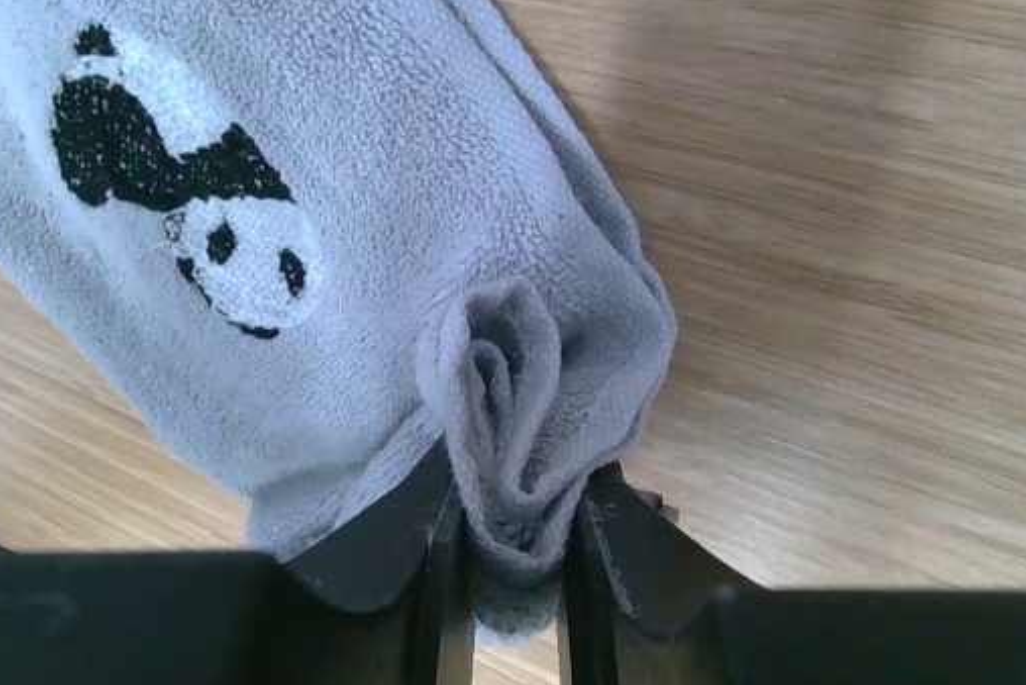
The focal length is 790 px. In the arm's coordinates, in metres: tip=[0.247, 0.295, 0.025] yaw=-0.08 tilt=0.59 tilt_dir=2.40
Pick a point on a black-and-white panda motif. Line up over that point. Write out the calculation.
Black-and-white panda motif: at (132, 108)
Spot straight below the gripper: (548, 405)
Offset right in the picture ≈ -0.079 m
Offset up in the picture ≈ 0.055 m
Picture right, in the arm's axes = (cos(yaw), sin(yaw)) = (cos(-0.08), sin(-0.08)) = (0.997, -0.080)
Picture up, in the arm's axes = (-sin(yaw), cos(yaw)) = (0.080, 0.997)
Move = offset right · picture right + offset up · picture up = -0.079 · (0.997, -0.080) + 0.055 · (0.080, 0.997) = (-0.074, 0.061) m
Target = tip + move = (0.247, 0.295) + (-0.074, 0.061) = (0.173, 0.356) m
Distance to move = √((-0.074)² + 0.061²) = 0.096 m
Lined up already (within 0.02 m)? 0.096 ≥ 0.02, so no
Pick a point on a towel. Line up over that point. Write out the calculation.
Towel: at (217, 98)
Spot straight below the gripper: (548, 405)
Offset right in the picture ≈ -0.058 m
Offset up in the picture ≈ 0.059 m
Picture right, in the arm's axes = (cos(yaw), sin(yaw)) = (cos(-0.08), sin(-0.08)) = (0.997, -0.080)
Picture up, in the arm's axes = (-sin(yaw), cos(yaw)) = (0.080, 0.997)
Move = offset right · picture right + offset up · picture up = -0.058 · (0.997, -0.080) + 0.059 · (0.080, 0.997) = (-0.053, 0.063) m
Target = tip + move = (0.247, 0.295) + (-0.053, 0.063) = (0.194, 0.358) m
Distance to move = √((-0.053)² + 0.063²) = 0.082 m
Lined up already (within 0.02 m)? 0.082 ≥ 0.02, so no
